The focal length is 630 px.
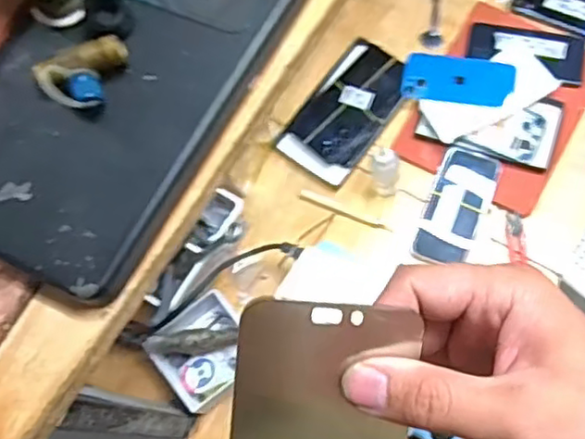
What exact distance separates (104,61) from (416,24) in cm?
56.2

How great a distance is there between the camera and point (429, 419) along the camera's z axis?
0.686 feet

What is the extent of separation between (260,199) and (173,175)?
1.448 feet

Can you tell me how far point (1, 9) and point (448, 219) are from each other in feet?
1.639

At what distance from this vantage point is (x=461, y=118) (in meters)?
0.793

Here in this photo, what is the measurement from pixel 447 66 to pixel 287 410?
61.4 centimetres

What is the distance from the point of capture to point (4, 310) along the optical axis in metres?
0.402

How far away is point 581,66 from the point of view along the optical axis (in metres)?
0.793

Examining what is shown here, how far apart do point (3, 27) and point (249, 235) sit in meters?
0.429

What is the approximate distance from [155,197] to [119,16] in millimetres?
109

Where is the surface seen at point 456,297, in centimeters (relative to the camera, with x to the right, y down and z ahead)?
(6.3, 2.9, 23.0)

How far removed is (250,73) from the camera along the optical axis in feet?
1.359

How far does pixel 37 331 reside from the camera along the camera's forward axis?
39.6cm

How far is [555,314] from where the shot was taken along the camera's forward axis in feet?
0.710

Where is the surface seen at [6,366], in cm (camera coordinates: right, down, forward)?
(-15.8, 8.7, 39.2)

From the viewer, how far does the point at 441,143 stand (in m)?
0.787

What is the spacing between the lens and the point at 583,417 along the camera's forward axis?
0.197m

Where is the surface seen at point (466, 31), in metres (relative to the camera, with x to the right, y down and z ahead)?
(0.232, -0.242, 0.839)
